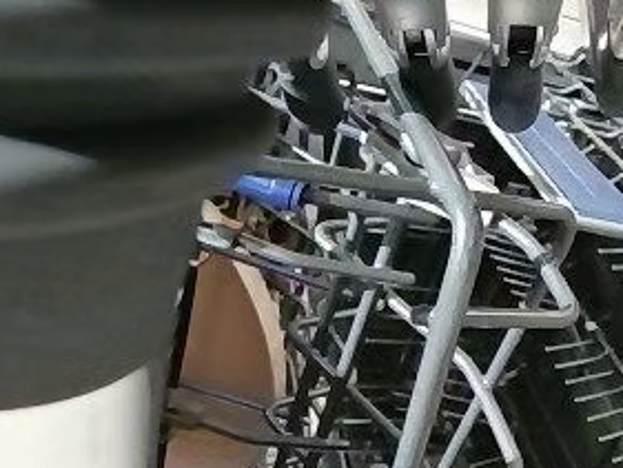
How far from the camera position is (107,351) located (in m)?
0.077

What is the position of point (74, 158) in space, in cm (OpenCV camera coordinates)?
(-1.9, -0.6, 6.2)

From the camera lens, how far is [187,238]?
7.7cm

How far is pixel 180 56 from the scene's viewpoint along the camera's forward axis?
0.062 m

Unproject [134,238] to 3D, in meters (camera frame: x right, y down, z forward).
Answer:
(-0.017, 0.001, 0.071)

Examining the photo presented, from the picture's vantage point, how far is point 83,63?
5.9cm

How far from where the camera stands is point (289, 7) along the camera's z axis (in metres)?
0.067

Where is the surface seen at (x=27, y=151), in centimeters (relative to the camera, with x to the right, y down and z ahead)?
(-2.2, -0.6, 6.1)

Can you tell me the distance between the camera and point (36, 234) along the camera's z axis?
0.213 ft

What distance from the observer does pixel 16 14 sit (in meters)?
0.055

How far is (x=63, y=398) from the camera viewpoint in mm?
77

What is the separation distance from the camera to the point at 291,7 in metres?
0.067
